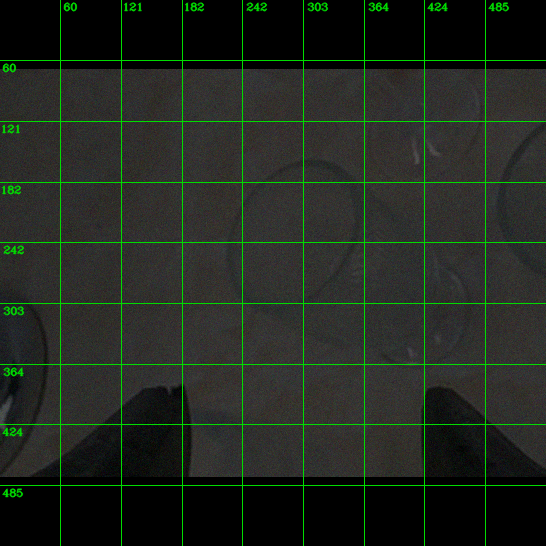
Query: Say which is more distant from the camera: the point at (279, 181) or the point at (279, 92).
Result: The point at (279, 92).
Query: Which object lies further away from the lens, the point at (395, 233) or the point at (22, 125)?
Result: The point at (22, 125).
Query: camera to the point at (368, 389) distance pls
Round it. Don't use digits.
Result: Forty-six centimetres.
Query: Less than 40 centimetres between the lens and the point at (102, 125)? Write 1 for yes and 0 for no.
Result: 0
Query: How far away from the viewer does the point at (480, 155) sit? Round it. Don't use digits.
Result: Forty-six centimetres.
